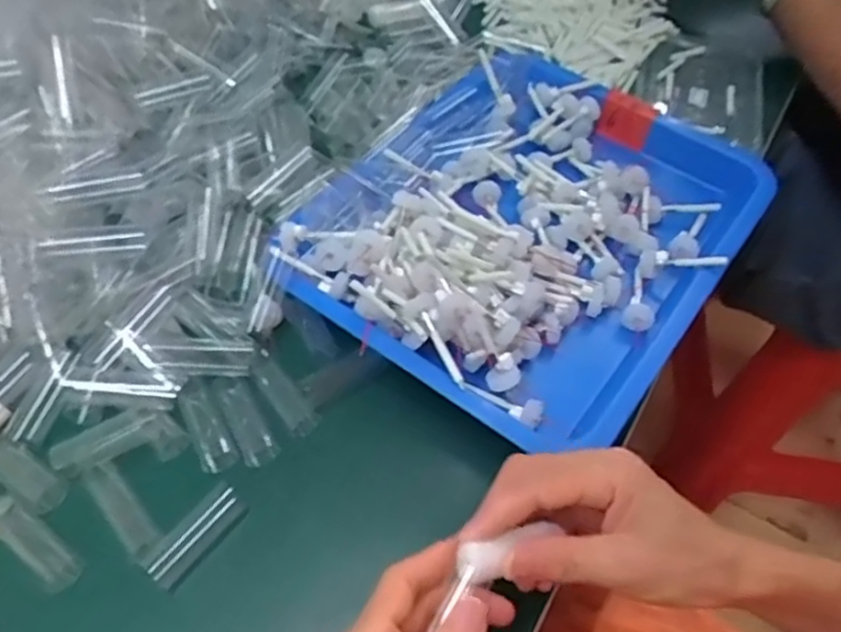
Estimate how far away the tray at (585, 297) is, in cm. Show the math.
Endpoints: (333, 177), (650, 385)
Real size ≈ 28.0 cm
Size in pixels = √((650 − 333)² + (385 − 177)²) = 379 px
Focal length ≈ 710 px
Distance = focal length × real size / size in pixels = 710 × 28.0 / 379 = 52.5 cm
